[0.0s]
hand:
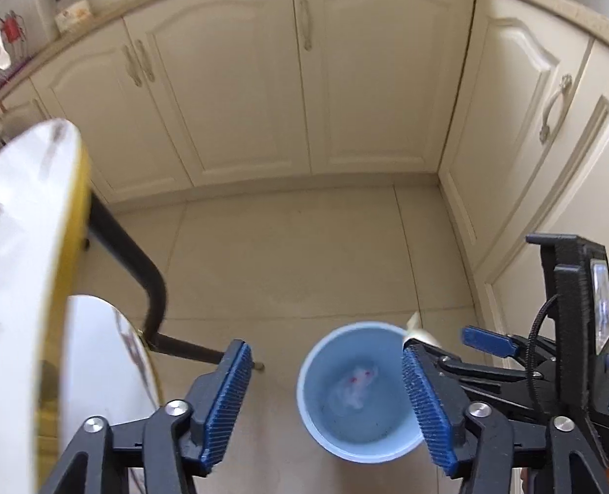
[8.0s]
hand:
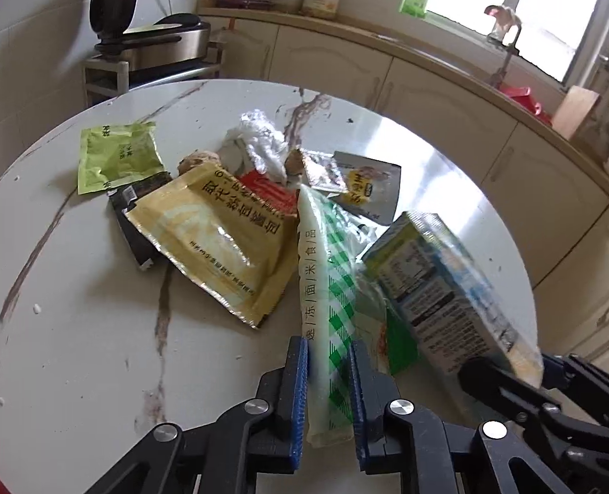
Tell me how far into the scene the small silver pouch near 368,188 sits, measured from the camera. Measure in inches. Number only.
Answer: 10.6
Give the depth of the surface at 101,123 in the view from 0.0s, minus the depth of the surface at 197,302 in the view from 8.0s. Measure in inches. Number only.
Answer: 21.6
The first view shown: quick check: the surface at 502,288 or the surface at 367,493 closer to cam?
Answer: surface at 367,493
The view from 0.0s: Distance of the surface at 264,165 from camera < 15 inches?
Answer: no
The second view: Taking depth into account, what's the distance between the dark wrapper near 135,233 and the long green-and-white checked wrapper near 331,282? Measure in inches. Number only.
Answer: 5.7
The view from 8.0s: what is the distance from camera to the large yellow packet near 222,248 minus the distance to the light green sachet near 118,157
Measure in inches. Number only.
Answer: -2.3
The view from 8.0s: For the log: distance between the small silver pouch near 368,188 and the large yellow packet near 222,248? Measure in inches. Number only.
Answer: 5.7
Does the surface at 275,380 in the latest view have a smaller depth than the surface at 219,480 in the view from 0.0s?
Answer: yes
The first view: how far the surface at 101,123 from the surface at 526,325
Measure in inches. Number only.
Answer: 47.7
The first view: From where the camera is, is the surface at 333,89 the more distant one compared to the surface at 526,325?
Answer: yes
